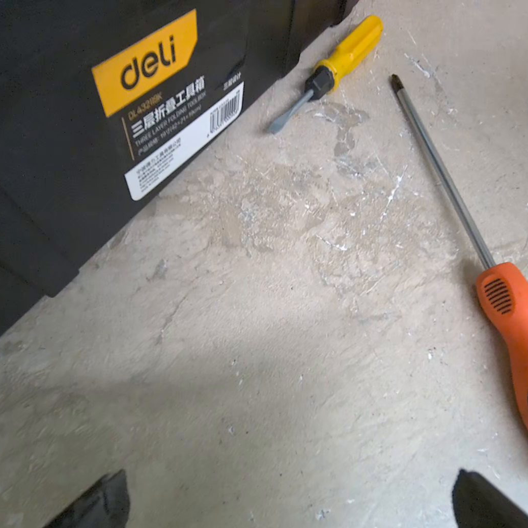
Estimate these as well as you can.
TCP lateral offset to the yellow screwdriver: 0.046 meters right
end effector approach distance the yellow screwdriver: 0.221 meters
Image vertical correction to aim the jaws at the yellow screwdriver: up
